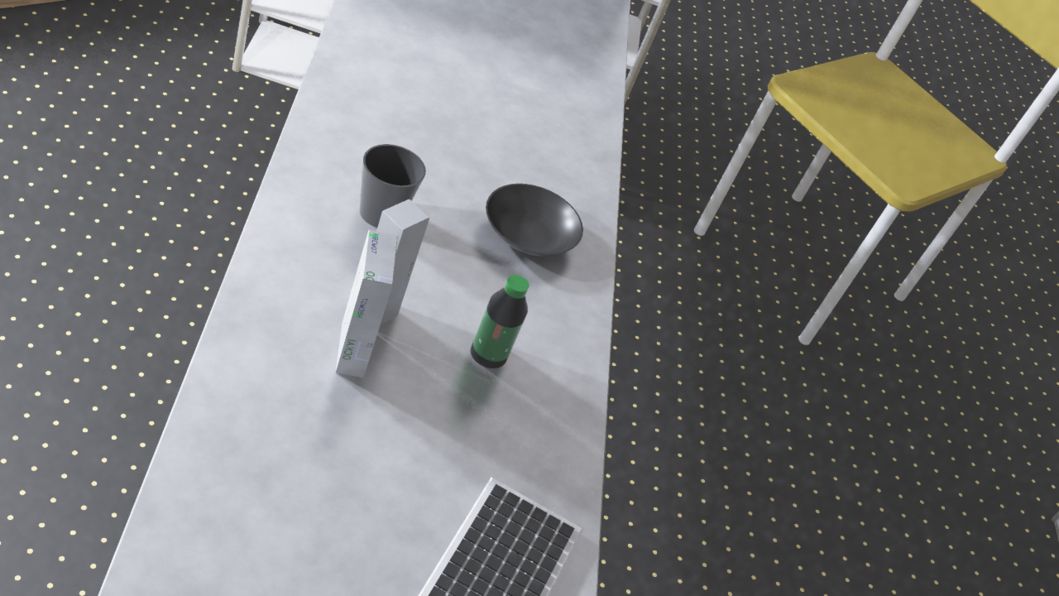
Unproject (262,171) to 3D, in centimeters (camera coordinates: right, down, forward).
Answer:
(-58.7, -27.8, 270.0)

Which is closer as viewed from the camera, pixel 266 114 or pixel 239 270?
pixel 239 270

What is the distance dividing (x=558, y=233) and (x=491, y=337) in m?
0.322

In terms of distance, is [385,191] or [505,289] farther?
[385,191]

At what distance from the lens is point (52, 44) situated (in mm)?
2784

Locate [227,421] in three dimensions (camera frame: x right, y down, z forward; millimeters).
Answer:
(-365, 149, 1481)

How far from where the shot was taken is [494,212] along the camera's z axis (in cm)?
186.8

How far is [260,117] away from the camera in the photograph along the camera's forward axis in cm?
282.4

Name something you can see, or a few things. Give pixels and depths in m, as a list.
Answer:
- bottle [500,324]: 1.608 m
- cup [390,171]: 1.806 m

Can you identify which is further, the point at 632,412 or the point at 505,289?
the point at 632,412

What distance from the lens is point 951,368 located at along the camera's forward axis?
2940mm

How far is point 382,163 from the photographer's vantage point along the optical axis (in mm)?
1794

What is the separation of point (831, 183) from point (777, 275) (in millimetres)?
484

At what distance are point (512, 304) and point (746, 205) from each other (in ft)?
5.510

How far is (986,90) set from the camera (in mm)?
3983

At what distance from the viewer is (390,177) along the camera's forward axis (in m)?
1.812

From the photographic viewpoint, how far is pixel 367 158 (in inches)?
69.34

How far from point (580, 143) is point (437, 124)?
0.825 feet
